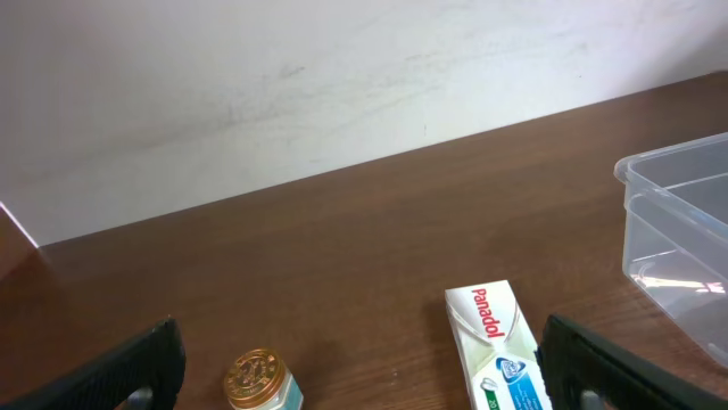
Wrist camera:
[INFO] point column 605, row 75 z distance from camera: 0.603m.
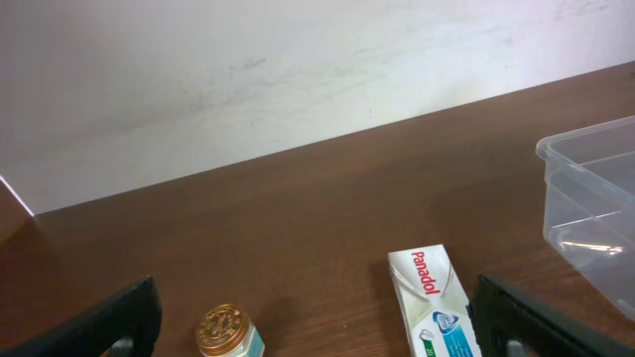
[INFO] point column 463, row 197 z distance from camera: 0.389m.
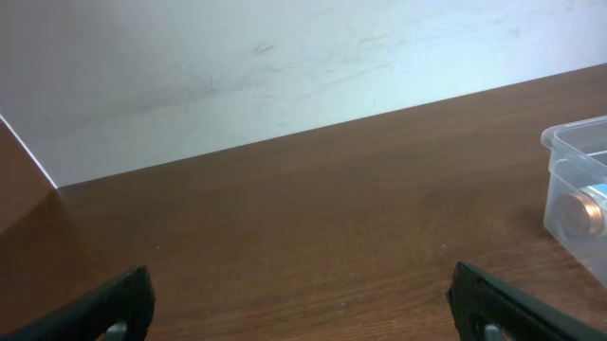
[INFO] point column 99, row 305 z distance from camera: 0.071m.
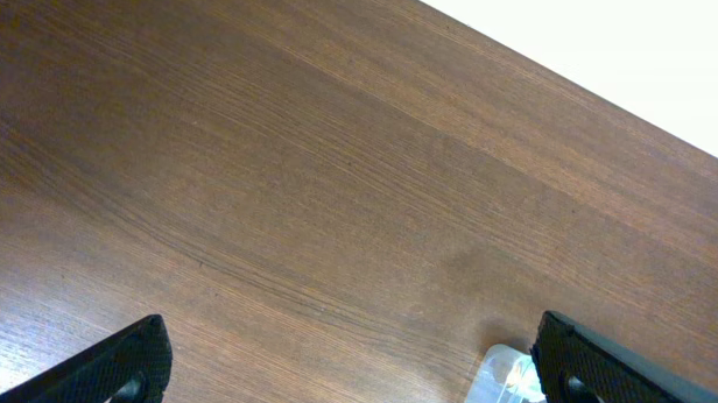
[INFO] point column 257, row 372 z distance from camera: 0.421m.
